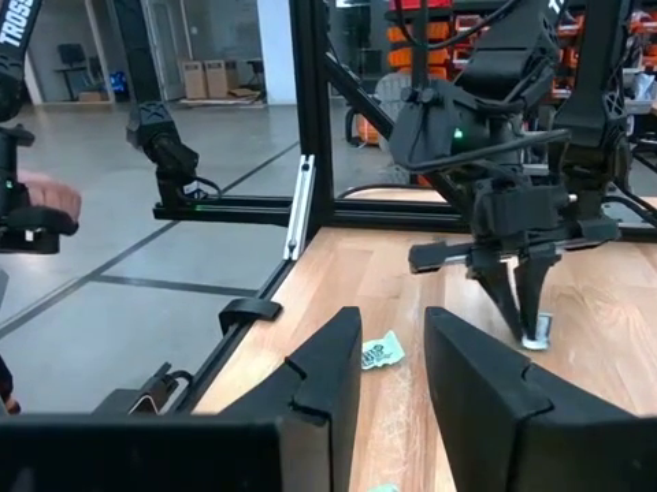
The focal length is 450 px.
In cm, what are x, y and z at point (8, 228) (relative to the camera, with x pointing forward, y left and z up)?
(44.2, 31.1, 1.7)

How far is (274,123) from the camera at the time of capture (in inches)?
189.08

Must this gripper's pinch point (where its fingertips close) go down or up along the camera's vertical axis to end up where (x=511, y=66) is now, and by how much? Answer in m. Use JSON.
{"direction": "up", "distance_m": 0.170}

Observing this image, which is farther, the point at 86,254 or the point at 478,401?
the point at 86,254

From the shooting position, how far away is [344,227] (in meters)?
0.65

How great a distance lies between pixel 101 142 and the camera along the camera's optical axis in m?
4.97

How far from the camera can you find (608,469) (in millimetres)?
41

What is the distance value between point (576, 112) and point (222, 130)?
4561 mm

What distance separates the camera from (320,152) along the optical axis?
1.982 feet

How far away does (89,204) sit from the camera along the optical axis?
3412mm

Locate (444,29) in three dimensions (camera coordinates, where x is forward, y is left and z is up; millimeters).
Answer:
(2141, -564, 1058)

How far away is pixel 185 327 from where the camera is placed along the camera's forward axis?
1.87m

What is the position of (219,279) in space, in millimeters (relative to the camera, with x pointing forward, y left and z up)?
(2231, 539, -167)

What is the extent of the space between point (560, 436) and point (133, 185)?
13.315 ft

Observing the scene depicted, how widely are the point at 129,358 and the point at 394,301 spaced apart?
153.1 centimetres

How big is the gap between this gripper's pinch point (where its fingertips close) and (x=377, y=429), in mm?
234

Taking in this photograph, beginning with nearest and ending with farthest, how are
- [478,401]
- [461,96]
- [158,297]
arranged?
[478,401] → [461,96] → [158,297]

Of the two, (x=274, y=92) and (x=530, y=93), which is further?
(x=274, y=92)

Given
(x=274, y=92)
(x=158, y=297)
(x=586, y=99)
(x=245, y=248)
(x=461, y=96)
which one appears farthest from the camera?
(x=274, y=92)

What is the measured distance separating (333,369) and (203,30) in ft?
18.96

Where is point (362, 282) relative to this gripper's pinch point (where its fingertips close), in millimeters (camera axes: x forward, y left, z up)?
(396, -23, -22)

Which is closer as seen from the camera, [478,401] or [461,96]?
[478,401]

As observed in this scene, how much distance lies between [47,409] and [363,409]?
61.26 inches

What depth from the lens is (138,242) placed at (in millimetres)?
2698

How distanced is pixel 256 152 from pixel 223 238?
141.1cm

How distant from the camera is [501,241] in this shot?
1.190 ft

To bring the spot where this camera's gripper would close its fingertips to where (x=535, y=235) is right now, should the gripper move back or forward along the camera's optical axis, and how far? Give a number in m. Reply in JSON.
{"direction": "forward", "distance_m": 0.249}
